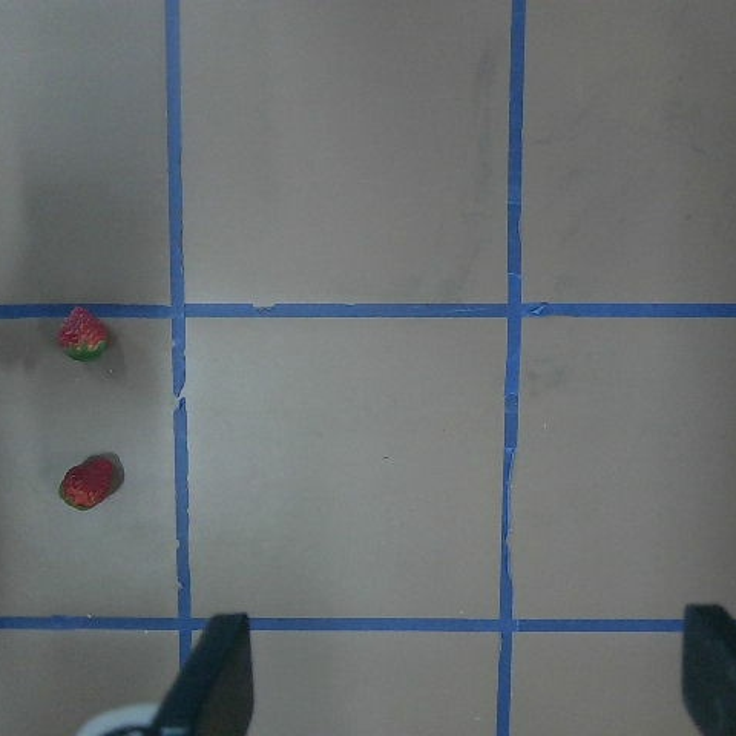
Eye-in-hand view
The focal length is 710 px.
In the direction the gripper is pointing, how far off is the small red strawberry at x=85, y=333? Round it.
34 cm
Estimate the sideways and vertical offset of the small red strawberry at x=85, y=333 from the gripper's line of sight. Round it.
24 cm left and 5 cm up
